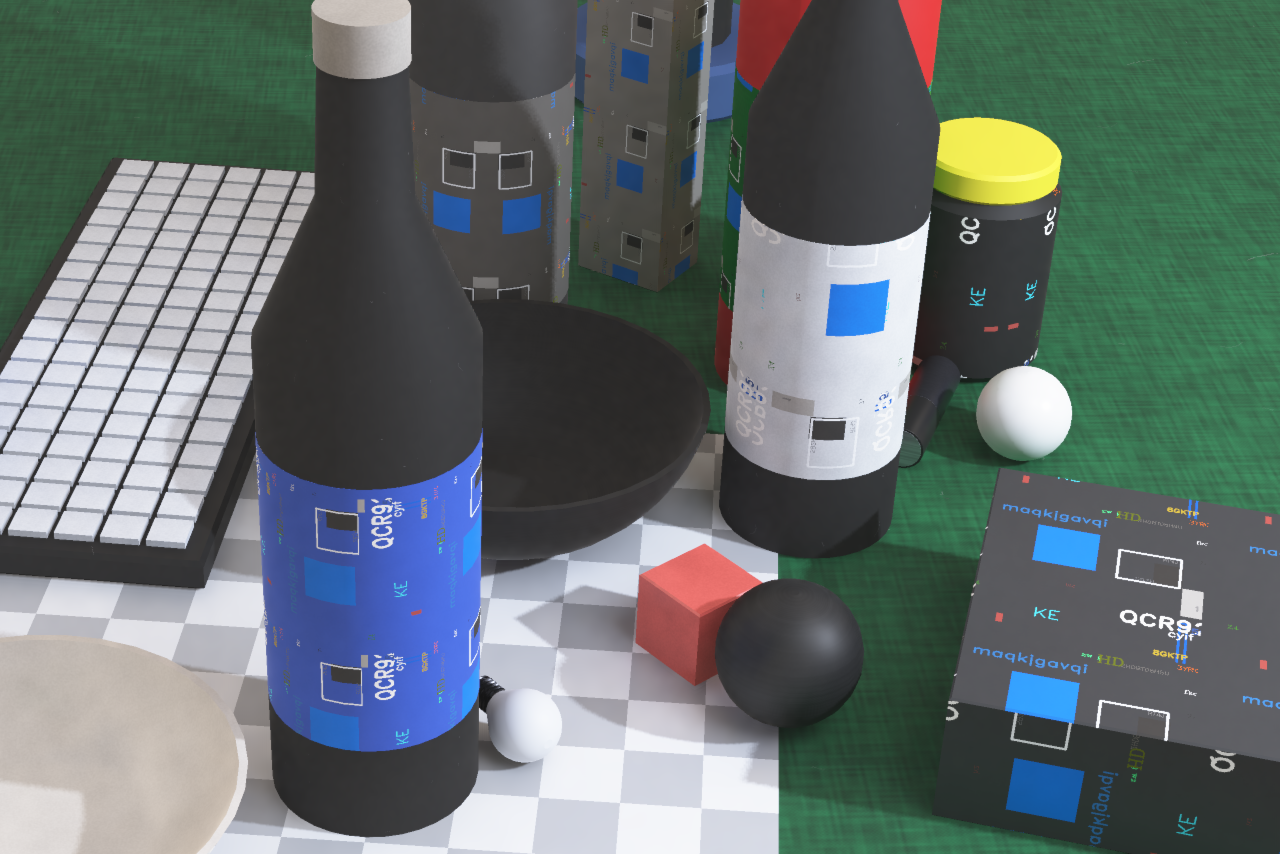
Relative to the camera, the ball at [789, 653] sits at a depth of 87.3 centimeters.
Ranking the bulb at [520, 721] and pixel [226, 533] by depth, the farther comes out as pixel [226, 533].
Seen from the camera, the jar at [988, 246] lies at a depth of 108.8 centimeters.
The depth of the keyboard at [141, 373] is 107.2 centimeters.
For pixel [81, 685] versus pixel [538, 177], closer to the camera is pixel [81, 685].
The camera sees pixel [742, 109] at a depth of 105.0 centimeters.
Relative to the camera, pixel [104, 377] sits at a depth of 106.8 centimeters.
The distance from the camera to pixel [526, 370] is 107.0 centimeters.
